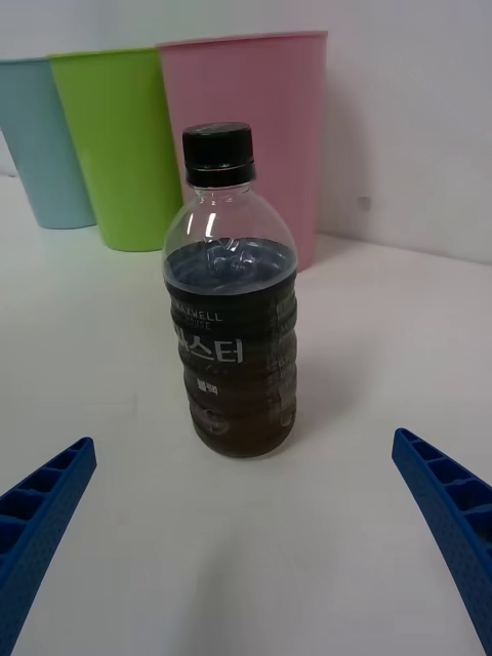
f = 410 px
How far from the camera would you say the bottle @ column 232, row 308 is?
A: 18 centimeters
B: 37 centimeters
C: 77 centimeters
A
I need the actual distance from the bottle @ column 232, row 308 to pixel column 113, row 346, not the on-screen one.
A: 43 centimeters
B: 20 centimeters
C: 90 centimeters
B
How far is pixel column 226, row 347 away from pixel column 256, row 419?
A: 2 centimeters
B: 3 centimeters
C: 1 centimeter
D: 5 centimeters
D
Guess how far pixel column 256, row 419 is from the lens.
A: 83 centimeters
B: 22 centimeters
C: 161 centimeters
D: 43 centimeters
B
Roughly how far is pixel column 272, row 366 from pixel column 207, row 310 in the actual scene?
A: 5 centimeters
B: 17 centimeters
C: 9 centimeters
D: 3 centimeters
A
